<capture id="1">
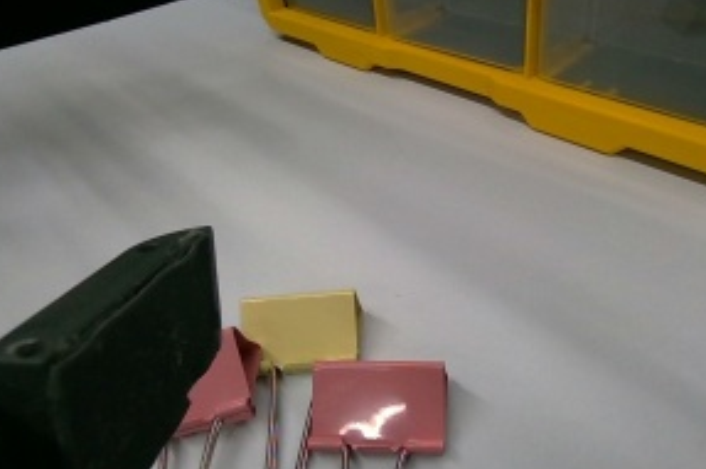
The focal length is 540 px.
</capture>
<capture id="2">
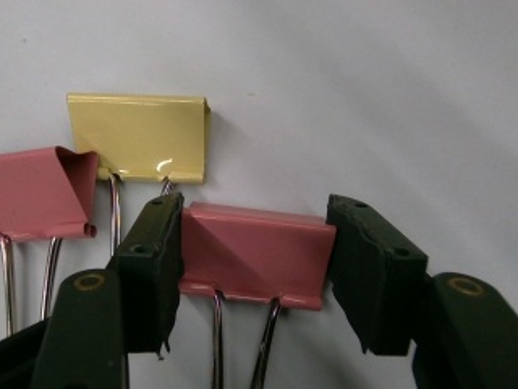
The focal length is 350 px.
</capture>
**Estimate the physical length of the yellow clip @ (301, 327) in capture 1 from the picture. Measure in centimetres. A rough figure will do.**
Approx. 4 centimeters.

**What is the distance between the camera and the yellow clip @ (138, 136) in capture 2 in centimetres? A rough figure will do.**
Approx. 11 centimeters.

